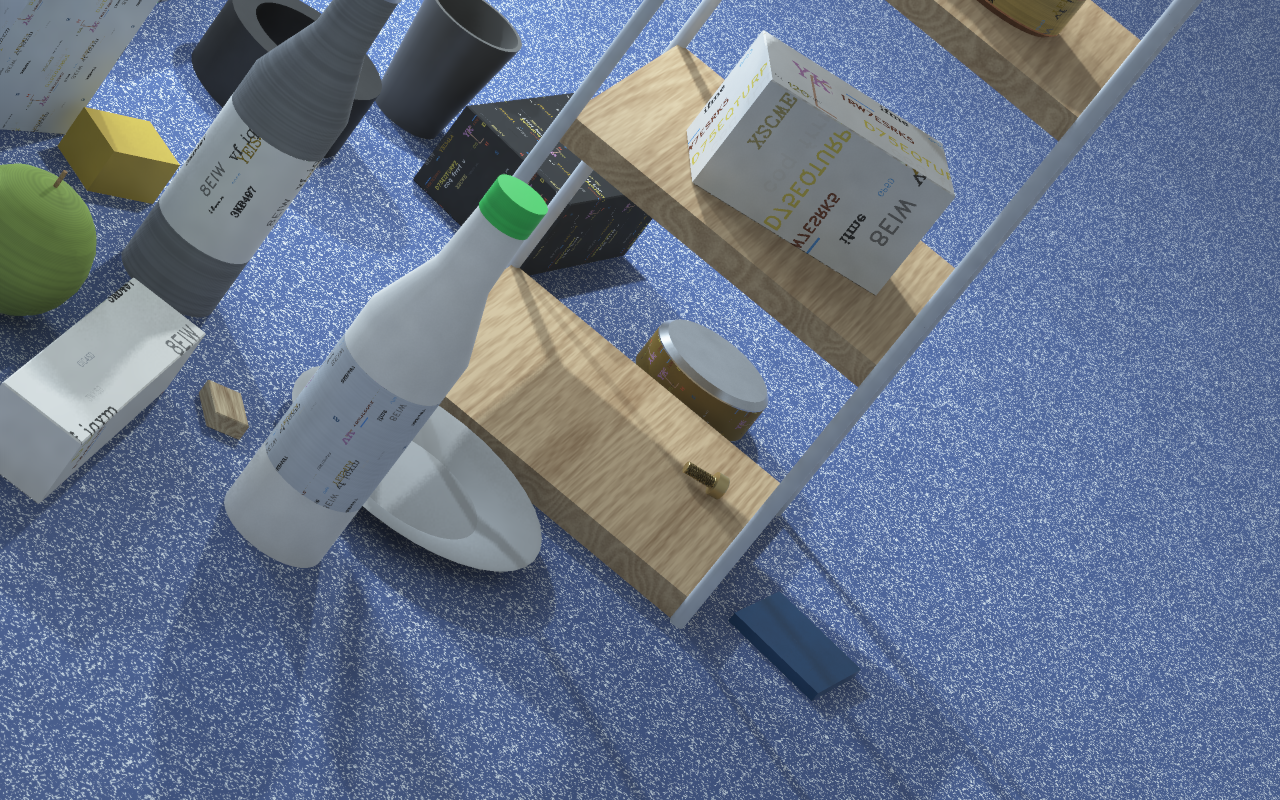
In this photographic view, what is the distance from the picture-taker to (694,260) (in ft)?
8.672

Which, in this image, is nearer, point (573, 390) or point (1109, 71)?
point (1109, 71)

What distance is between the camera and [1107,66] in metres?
2.164

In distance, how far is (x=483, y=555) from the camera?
82.01 inches

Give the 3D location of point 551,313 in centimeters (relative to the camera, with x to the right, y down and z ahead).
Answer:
(-5.5, -5.4, 237.9)

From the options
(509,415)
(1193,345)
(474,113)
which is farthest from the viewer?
(1193,345)

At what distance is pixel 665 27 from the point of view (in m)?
2.987

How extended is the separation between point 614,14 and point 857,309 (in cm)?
82.2

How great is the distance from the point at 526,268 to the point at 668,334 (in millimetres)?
100

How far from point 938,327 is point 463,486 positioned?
2.505 ft

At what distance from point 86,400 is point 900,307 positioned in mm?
535

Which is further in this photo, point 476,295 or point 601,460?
point 601,460

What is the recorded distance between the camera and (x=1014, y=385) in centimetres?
284.0

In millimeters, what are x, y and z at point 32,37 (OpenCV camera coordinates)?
(-334, -199, 2108)

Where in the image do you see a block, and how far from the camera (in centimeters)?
(223, 409), 203.4 centimeters

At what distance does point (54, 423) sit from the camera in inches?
72.85

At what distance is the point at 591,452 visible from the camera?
2.257 m

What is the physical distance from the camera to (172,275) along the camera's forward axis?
2.101 metres
